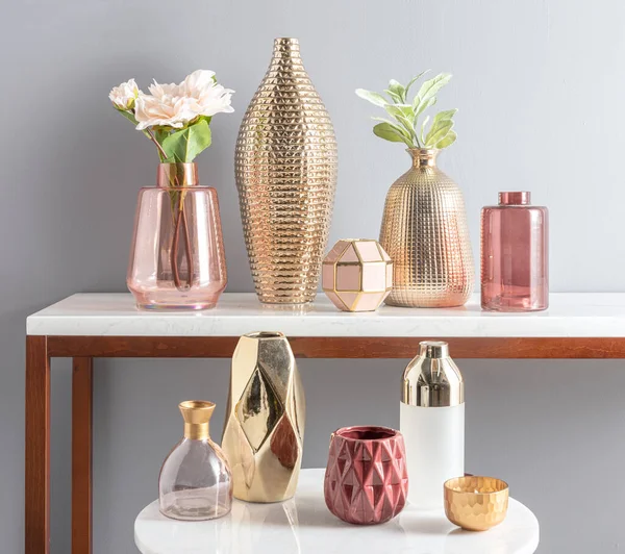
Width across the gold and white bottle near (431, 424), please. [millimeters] 82 mm.
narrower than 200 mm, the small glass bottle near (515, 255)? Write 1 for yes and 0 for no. 1
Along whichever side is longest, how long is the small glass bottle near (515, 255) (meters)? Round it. 0.19 m.
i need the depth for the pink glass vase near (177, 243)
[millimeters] 2035 mm.
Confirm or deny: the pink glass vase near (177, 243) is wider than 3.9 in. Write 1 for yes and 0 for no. 1
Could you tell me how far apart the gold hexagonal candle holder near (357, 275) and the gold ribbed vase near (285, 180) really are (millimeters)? 197 mm.
